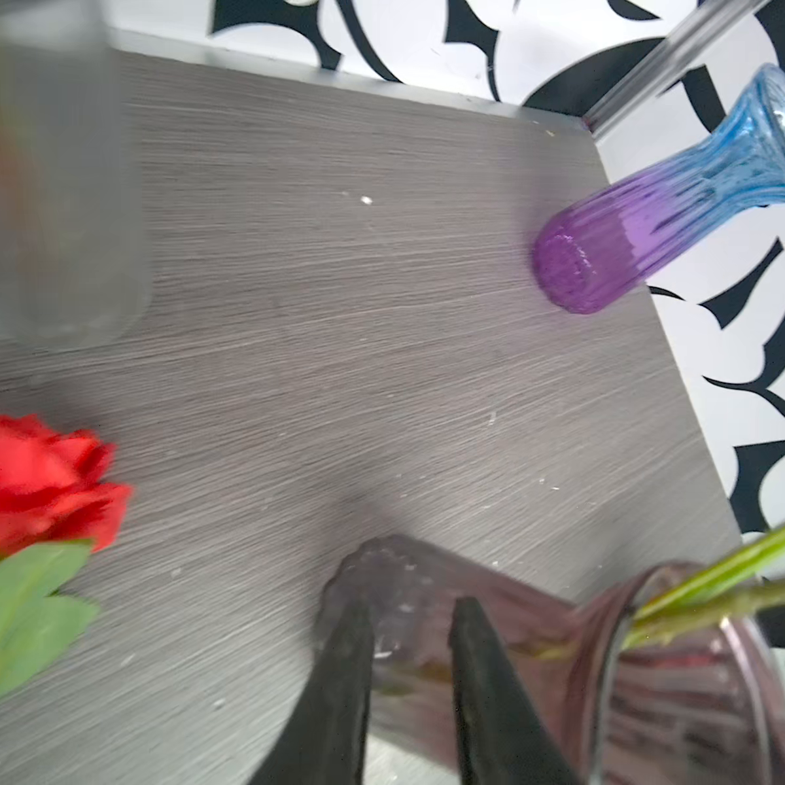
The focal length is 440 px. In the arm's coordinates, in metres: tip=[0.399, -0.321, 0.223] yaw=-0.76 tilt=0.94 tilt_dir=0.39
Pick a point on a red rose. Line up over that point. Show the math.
Red rose: at (7, 481)
Going straight down, the gripper lands at: (234, 581)
Error right in the picture ≈ -0.104 m
Error up in the picture ≈ 0.042 m
Picture right, in the arm's axes = (cos(yaw), sin(yaw)) = (cos(-0.76), sin(-0.76)) = (0.725, -0.689)
Picture up, in the arm's axes = (-sin(yaw), cos(yaw)) = (0.689, 0.725)
Move = error right × picture right + error up × picture up = -0.104 × (0.725, -0.689) + 0.042 × (0.689, 0.725) = (-0.046, 0.102) m
New position = tip + move = (0.399, -0.321) + (-0.046, 0.102) = (0.353, -0.219) m
Distance to move = √((-0.046)² + 0.102²) = 0.112 m
Lined up to begin with (within 0.02 m)? 0.112 ≥ 0.02, so no
